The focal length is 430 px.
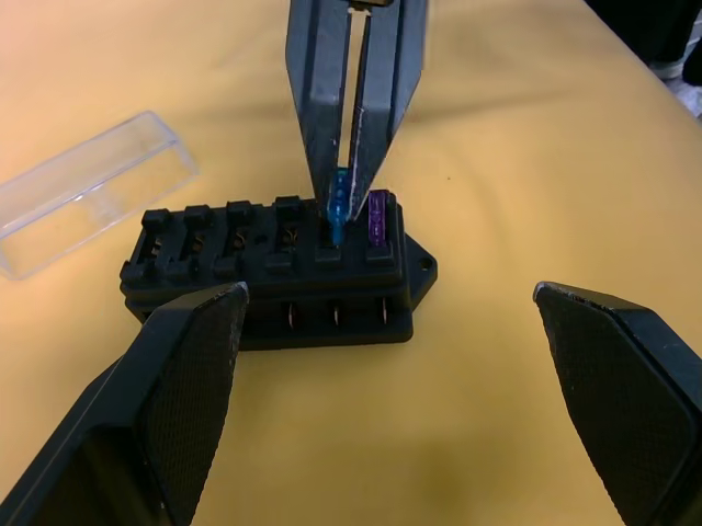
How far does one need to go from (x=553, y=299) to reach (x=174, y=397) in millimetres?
77

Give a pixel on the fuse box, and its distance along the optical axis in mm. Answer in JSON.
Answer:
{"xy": [274, 274], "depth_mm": 130}

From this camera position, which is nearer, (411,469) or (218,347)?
(218,347)

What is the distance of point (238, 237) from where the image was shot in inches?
5.77

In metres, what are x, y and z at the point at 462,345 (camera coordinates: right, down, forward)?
(0.036, 0.027, 0.135)

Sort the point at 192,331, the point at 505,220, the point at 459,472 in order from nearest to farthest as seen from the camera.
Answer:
the point at 192,331
the point at 459,472
the point at 505,220

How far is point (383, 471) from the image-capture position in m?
0.116

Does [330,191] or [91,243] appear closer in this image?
[330,191]

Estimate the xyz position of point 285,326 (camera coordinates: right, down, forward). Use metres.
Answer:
(-0.021, 0.022, 0.142)

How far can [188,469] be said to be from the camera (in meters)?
0.068

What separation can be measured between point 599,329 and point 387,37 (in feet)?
0.281

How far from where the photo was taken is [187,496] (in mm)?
67

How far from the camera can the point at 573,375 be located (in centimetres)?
8.6

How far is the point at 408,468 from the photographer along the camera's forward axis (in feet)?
0.376

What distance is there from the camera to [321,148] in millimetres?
114

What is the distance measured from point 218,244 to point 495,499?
10.8 cm

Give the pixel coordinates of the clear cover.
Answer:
(89, 192)

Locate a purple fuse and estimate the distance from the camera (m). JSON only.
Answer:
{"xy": [377, 216], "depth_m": 0.131}

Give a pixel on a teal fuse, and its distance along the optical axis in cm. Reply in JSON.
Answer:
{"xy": [338, 207], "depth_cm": 13.1}

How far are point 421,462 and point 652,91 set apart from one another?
0.208 metres

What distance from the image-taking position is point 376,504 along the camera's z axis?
0.111 m
